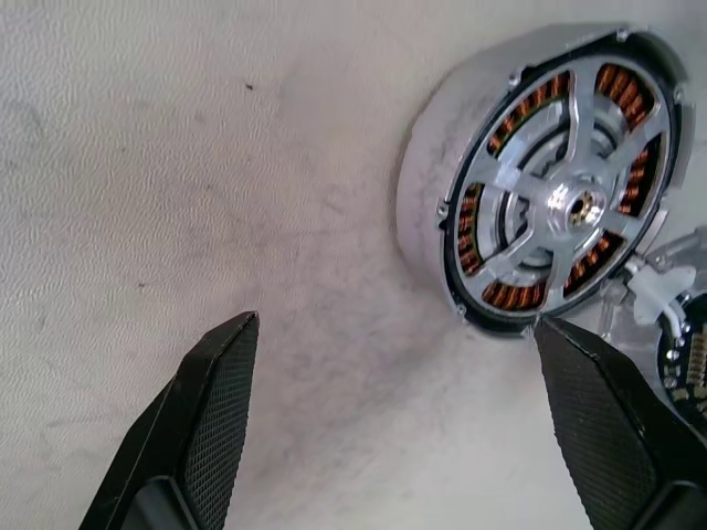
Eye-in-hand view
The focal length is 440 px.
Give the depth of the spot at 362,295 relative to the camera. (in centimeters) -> About 15.6 cm
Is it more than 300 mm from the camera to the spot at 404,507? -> Nope
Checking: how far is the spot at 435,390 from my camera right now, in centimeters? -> About 19.7 cm
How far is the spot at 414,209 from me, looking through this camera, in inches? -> About 5.0 in
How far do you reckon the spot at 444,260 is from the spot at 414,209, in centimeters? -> About 1.7 cm
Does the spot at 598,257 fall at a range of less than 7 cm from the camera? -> Nope
